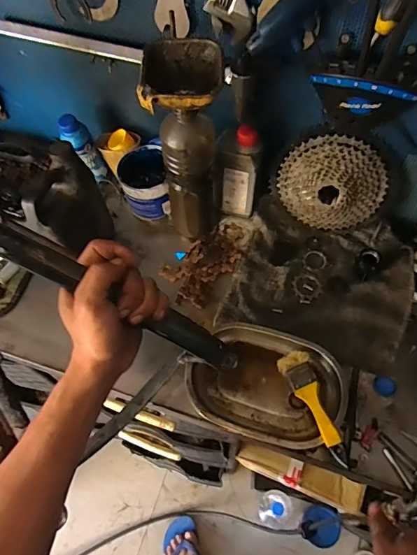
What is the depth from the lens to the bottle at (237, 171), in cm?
69.3
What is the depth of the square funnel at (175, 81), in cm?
49.5
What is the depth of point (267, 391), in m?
0.579
